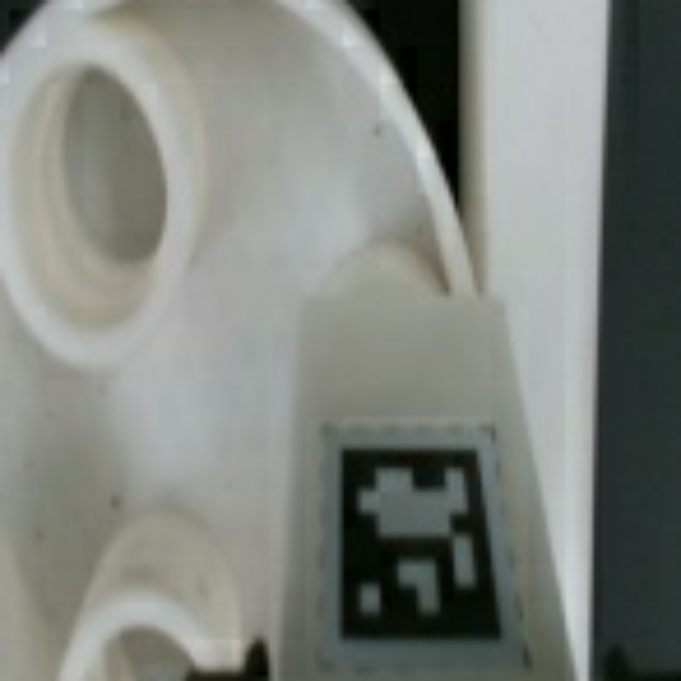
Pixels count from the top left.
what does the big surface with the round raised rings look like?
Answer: smooth, off-white, plastic-looking
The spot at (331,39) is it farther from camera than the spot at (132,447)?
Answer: No
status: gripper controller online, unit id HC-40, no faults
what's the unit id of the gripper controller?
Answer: the unit id is HC-40.
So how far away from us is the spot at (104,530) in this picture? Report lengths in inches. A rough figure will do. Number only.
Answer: 7
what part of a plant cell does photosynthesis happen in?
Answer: the chloroplast
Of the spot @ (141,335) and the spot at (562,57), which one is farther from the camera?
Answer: spot @ (141,335)
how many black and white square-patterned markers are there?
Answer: there's one marker.
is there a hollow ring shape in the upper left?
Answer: yes, there's a hollow ring in the upper left.
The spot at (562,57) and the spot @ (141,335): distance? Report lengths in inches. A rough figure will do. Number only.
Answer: 3
